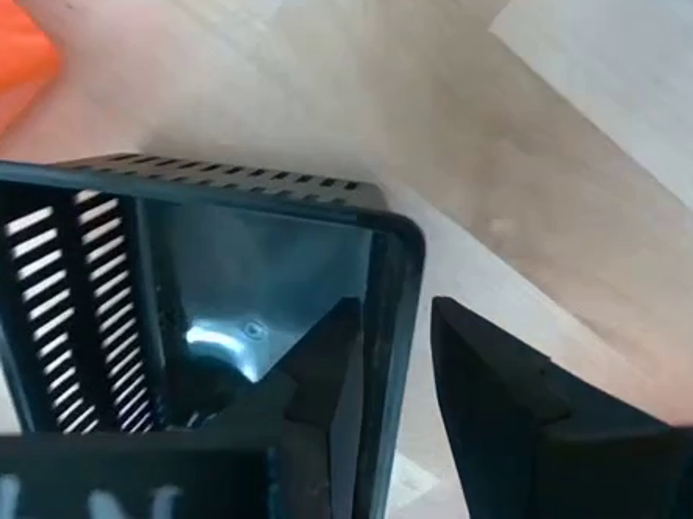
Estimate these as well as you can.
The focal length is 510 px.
remaining fingertip advance to the black basket @ (x=163, y=266)?
7.1cm
Which way is the black basket @ (x=163, y=266) from the fingertips, left or right, and how far?
left by 8.0cm
